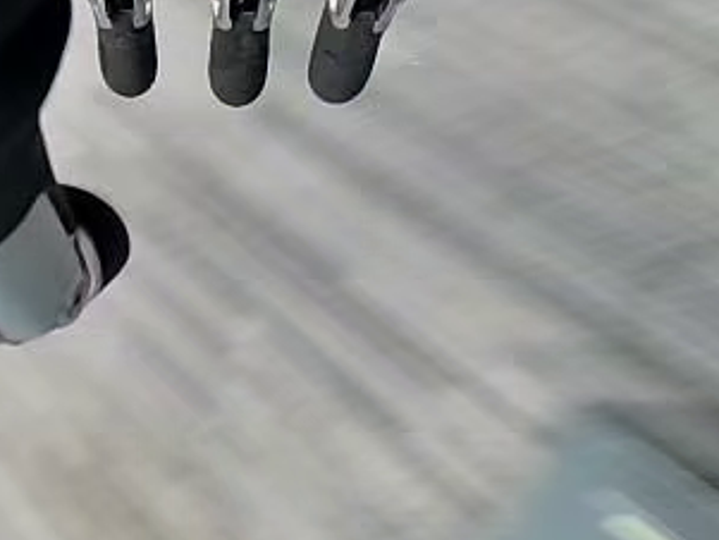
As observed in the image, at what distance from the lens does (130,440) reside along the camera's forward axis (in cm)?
94.7

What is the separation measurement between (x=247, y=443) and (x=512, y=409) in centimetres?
30.2

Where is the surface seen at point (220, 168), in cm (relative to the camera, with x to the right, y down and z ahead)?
(-14.6, -11.0, 79.3)

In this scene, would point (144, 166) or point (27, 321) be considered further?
point (144, 166)

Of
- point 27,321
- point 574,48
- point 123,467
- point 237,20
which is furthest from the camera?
point 123,467

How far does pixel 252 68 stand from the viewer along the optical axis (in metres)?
0.18

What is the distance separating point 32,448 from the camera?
104.3 cm

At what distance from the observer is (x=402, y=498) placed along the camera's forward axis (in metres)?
0.79

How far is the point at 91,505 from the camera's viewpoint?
1.01 m

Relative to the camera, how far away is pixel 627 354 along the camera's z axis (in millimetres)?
684

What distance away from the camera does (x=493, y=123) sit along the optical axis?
2.254ft

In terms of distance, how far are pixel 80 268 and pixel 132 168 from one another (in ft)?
2.59

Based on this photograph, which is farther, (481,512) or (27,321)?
(481,512)

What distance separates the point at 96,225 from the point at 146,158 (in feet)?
2.52

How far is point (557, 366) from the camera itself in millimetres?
705

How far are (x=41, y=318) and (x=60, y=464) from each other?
1042mm

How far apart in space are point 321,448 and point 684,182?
0.42 m

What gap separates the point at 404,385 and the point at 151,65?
2.026 ft

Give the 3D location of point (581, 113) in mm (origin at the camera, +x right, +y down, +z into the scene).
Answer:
(170, -125, 662)

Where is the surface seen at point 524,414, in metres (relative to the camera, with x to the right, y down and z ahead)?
(0.141, 0.128, 0.724)

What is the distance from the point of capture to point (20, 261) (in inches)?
3.21

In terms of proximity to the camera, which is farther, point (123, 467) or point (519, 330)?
point (123, 467)

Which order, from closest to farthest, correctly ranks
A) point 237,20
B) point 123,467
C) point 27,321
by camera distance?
point 27,321, point 237,20, point 123,467
